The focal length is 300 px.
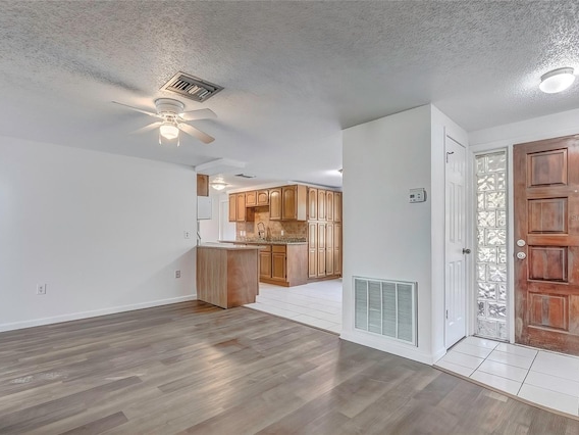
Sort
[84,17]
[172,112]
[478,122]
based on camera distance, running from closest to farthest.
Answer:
[84,17] → [172,112] → [478,122]

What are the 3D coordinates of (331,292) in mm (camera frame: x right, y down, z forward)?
(808, 1446, 5873)

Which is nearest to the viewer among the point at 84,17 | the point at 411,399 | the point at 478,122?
the point at 84,17

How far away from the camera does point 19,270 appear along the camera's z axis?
3.62 metres

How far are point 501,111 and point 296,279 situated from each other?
15.5ft

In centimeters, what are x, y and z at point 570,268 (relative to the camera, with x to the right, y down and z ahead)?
(264, 48, 293)

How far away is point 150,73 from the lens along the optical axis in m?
2.13

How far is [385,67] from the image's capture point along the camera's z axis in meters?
2.12

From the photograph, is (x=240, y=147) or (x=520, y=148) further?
(x=240, y=147)

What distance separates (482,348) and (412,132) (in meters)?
2.24

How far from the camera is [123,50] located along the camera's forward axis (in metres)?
1.87

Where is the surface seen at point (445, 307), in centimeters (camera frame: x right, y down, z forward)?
(149, 86, 293)

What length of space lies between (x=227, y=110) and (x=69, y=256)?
9.97 feet

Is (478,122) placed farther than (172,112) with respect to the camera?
Yes

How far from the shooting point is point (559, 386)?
91.3 inches

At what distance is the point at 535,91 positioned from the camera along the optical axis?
252 cm

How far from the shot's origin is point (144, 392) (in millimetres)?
2186

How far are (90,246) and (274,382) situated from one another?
334cm

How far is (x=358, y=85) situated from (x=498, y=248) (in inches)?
95.6

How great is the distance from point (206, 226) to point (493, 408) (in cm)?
825

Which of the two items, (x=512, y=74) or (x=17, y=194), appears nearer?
(x=512, y=74)

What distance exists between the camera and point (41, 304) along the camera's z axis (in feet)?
12.3

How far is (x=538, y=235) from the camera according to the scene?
122 inches
